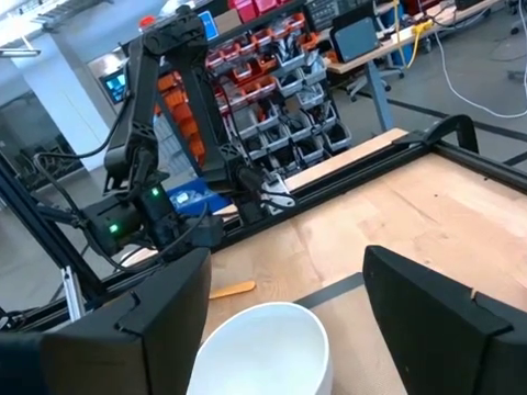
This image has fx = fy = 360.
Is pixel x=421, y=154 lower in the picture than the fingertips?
no
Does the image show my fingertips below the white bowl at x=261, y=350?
no
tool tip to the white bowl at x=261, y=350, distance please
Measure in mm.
340 millimeters
